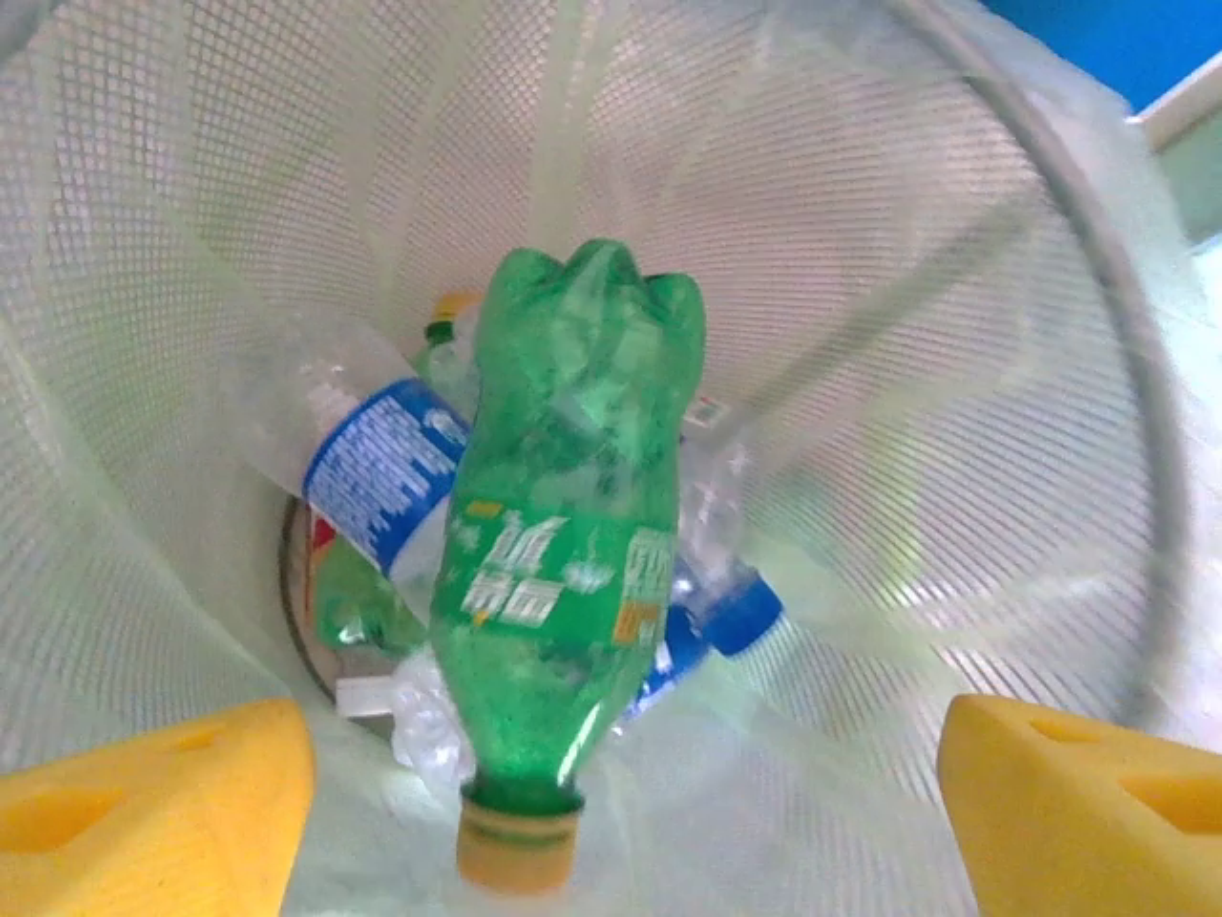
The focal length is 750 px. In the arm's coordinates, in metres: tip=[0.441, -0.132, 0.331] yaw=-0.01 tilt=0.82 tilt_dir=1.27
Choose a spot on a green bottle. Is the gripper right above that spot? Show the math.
Green bottle: pixel (564, 554)
Going straight down, the gripper lands at: (537, 728)
Error right in the image ≈ 0.004 m
Error up in the image ≈ 0.033 m
Image right, in the arm's axes = (cos(yaw), sin(yaw)) = (cos(-0.01), sin(-0.01)) = (1.000, -0.010)
Image up, in the arm's axes = (-sin(yaw), cos(yaw)) = (0.010, 1.000)
Move = error right × image right + error up × image up = 0.004 × (1.000, -0.010) + 0.033 × (0.010, 1.000) = (0.004, 0.033) m
Target = tip + move = (0.441, -0.132) + (0.004, 0.033) = (0.445, -0.099) m
Distance to move = √(0.004² + 0.033²) = 0.033 m
Lined up (within 0.02 m)? 0.033 ≥ 0.02, so no
